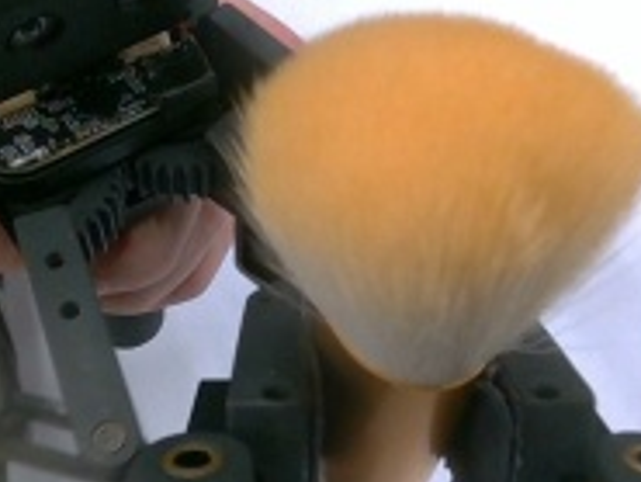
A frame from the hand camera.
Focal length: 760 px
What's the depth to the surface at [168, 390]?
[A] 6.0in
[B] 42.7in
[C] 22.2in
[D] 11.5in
D
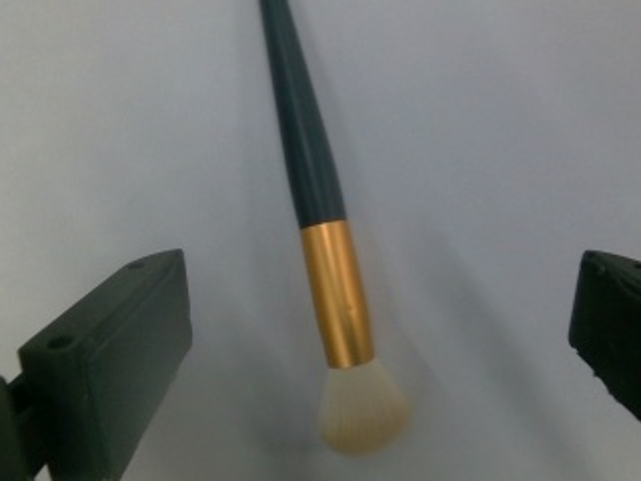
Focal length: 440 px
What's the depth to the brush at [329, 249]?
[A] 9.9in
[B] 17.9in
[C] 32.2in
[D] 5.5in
D
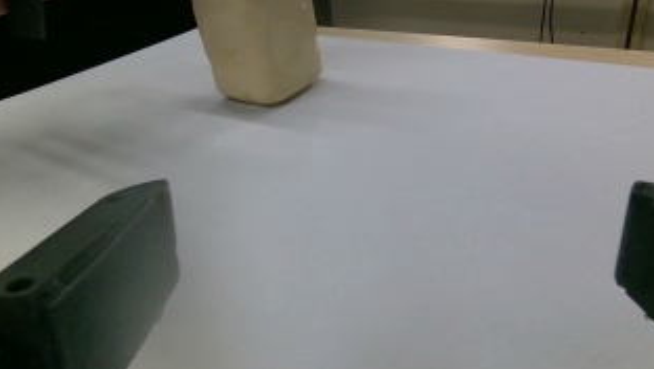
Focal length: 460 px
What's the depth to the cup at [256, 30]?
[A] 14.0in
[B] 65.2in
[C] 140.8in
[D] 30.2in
A
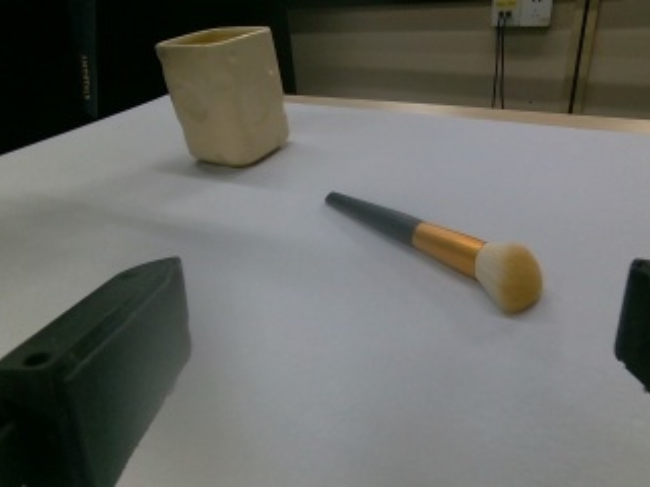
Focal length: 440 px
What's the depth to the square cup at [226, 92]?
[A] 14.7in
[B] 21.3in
A
